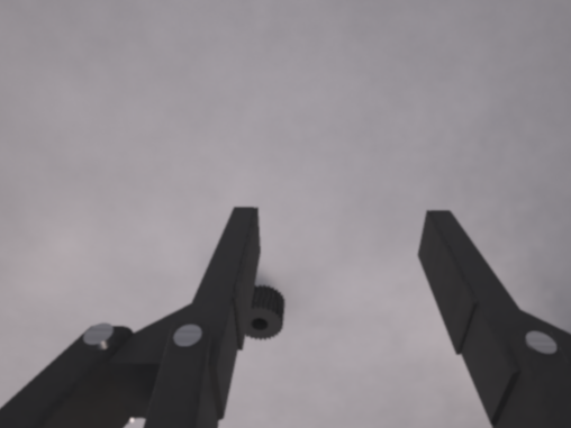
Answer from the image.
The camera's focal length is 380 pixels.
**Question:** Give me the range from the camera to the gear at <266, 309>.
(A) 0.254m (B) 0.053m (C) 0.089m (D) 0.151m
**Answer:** (A) 0.254m

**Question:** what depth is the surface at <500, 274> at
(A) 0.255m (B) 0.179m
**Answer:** (A) 0.255m

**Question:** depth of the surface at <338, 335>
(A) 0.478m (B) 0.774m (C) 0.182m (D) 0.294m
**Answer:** (D) 0.294m

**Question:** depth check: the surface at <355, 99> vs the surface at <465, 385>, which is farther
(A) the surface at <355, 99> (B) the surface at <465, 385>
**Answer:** (B) the surface at <465, 385>

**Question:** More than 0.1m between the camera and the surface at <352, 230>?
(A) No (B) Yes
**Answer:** (B) Yes

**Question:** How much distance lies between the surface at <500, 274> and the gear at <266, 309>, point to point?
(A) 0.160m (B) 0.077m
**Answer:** (A) 0.160m

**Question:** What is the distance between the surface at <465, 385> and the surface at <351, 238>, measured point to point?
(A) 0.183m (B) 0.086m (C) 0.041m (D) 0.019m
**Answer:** (A) 0.183m

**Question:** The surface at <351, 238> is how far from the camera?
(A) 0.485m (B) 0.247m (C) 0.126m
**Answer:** (B) 0.247m

